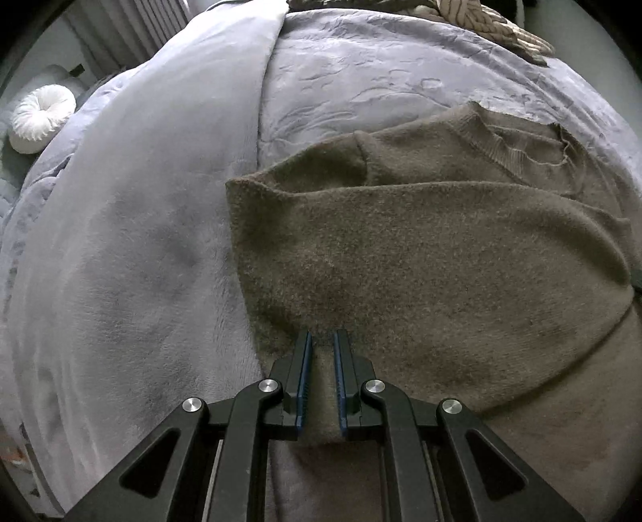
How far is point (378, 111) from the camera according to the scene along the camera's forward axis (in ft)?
0.549

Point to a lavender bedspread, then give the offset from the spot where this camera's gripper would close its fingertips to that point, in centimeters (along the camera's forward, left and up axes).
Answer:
(361, 76), offset (5.6, -4.0, 22.8)

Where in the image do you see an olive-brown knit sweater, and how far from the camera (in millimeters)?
(421,249), 120 millimeters

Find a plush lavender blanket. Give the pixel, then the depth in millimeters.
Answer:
[133,249], 130 millimeters

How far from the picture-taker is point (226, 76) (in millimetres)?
206

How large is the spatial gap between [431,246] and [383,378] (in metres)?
0.070

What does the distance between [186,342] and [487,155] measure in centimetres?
23.3

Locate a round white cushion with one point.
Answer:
(40, 118)

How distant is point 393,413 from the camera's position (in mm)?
60

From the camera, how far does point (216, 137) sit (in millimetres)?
174

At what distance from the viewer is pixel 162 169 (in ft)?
0.502

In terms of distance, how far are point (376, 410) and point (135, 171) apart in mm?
227

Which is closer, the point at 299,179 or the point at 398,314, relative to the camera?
the point at 398,314

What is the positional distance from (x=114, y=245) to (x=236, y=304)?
104 mm

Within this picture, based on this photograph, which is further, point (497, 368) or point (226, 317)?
point (226, 317)

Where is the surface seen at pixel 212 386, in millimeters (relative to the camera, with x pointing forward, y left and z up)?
(112, 58, -61)

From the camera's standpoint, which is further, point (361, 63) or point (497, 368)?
point (361, 63)

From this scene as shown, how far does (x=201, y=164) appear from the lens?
0.533 ft

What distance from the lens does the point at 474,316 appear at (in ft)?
0.348

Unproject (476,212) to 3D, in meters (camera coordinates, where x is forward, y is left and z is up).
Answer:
(0.122, -0.091, 0.035)

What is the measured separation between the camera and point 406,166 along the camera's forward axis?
0.144m
